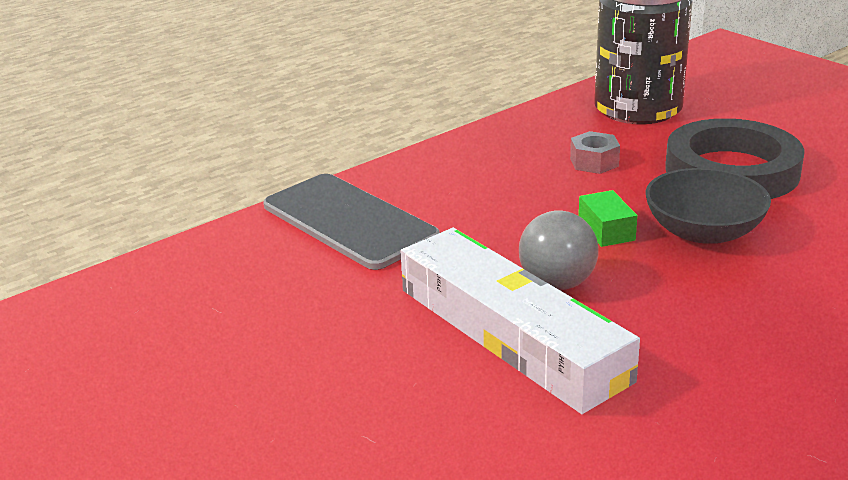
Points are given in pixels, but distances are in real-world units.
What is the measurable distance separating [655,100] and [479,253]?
32.9 centimetres

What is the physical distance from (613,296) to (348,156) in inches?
71.04

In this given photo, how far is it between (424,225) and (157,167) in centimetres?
178.7

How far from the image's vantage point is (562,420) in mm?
654

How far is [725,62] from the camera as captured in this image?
3.746 ft

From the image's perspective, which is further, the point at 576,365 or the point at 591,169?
the point at 591,169

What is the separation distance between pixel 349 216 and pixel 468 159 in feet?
0.49

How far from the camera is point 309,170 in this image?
8.116ft

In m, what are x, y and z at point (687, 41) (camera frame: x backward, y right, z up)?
(-0.992, 0.242, 0.182)

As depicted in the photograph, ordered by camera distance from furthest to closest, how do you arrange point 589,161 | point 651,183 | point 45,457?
point 589,161 → point 651,183 → point 45,457

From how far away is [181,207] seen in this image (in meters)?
2.34

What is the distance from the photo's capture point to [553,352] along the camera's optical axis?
25.93 inches

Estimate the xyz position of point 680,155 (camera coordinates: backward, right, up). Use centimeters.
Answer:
(-90.3, 21.5, 7.1)

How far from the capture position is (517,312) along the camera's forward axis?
2.269 ft

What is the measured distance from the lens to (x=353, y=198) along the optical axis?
2.928 feet

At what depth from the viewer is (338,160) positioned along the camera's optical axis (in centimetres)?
251.3

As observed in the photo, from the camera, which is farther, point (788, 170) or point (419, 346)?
point (788, 170)

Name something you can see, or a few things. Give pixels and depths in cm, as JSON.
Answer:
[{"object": "nut", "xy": [595, 152], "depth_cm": 92.3}]
